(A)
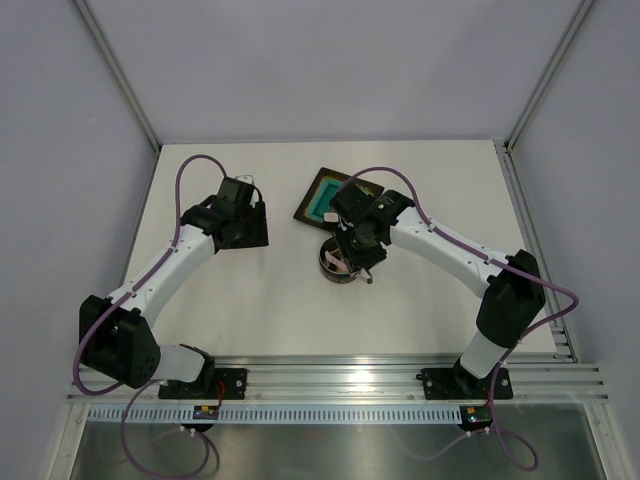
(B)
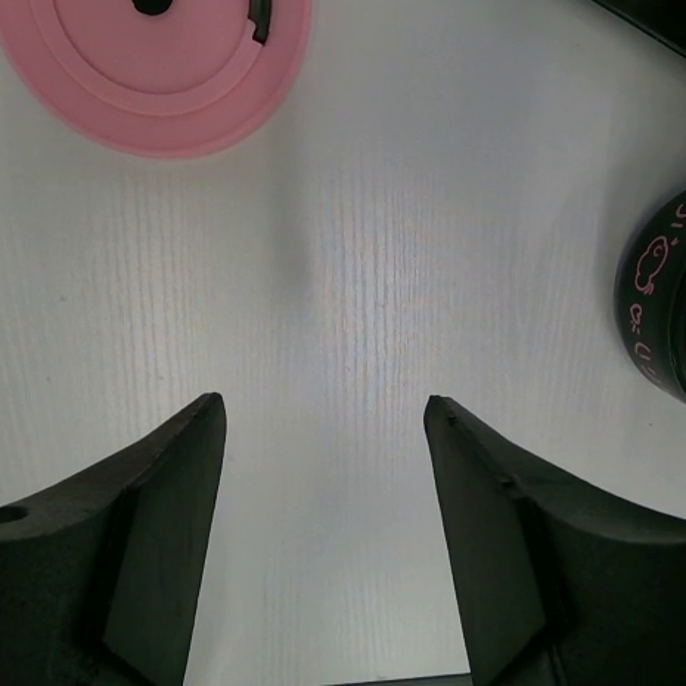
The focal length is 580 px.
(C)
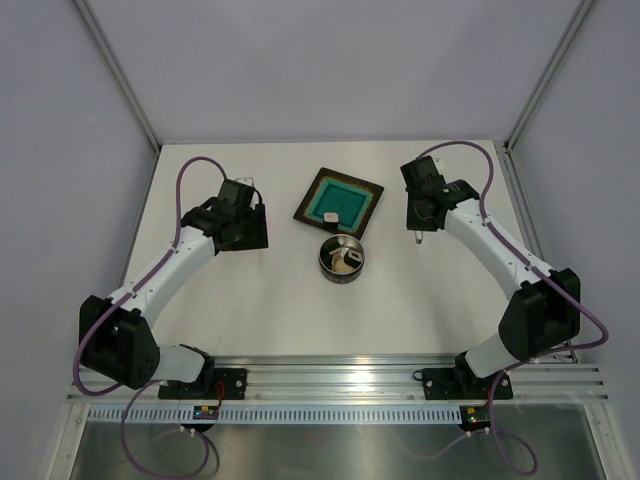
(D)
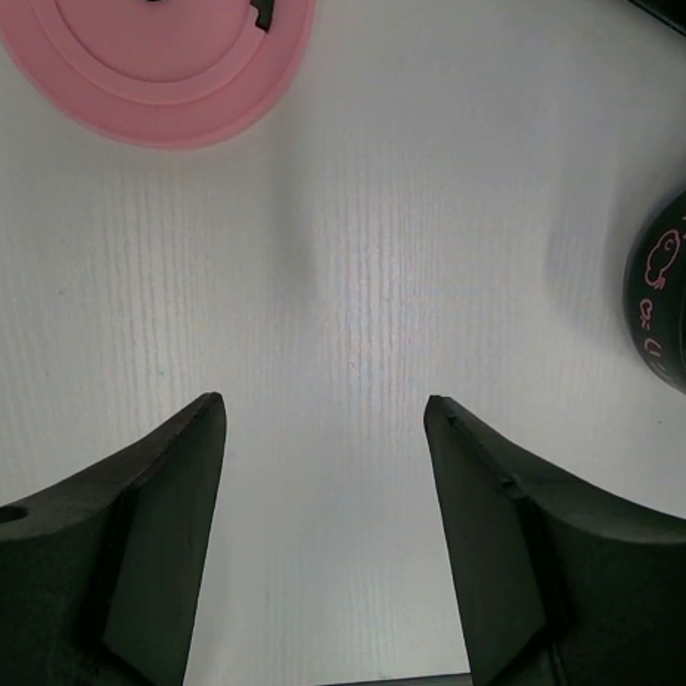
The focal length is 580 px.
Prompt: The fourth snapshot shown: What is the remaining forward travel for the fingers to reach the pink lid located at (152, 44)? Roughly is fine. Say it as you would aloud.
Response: Fourteen centimetres.

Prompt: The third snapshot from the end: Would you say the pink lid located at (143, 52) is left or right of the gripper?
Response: Left.

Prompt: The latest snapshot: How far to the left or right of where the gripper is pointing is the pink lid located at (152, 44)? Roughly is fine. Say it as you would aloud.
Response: Left: seven centimetres.

